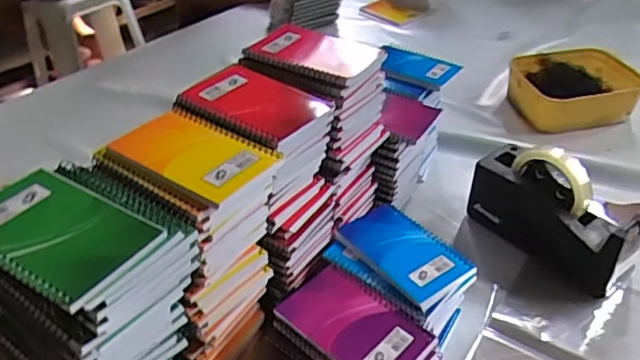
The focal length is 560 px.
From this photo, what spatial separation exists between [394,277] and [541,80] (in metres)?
0.665

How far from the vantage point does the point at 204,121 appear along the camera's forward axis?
0.516 meters

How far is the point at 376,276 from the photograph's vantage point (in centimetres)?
57.6

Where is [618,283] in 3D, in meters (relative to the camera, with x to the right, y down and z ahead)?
(0.368, 0.127, 0.693)

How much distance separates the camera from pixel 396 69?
0.828 metres

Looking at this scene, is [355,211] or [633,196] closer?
[355,211]

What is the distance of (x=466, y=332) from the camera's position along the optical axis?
641 mm

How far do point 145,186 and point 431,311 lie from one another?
294 mm

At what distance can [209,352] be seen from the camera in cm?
53.0

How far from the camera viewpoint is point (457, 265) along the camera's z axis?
57.8 centimetres

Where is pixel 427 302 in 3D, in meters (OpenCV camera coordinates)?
(0.105, 0.120, 0.551)

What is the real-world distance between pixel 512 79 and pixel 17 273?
0.925 metres

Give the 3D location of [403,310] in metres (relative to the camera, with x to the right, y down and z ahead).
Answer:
(0.081, 0.126, 0.547)

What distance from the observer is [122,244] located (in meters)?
0.380

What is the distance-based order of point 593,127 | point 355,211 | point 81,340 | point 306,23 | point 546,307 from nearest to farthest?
point 81,340 < point 546,307 < point 355,211 < point 593,127 < point 306,23

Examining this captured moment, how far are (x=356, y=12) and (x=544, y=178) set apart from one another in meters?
0.854

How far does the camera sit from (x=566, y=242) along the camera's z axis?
2.248ft

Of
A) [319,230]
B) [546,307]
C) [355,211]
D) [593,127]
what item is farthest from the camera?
[593,127]

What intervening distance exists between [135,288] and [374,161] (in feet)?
1.313

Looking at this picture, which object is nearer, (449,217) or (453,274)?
(453,274)

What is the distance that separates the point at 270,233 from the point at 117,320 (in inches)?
8.13

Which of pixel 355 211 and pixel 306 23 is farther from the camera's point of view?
pixel 306 23

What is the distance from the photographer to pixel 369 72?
601 mm
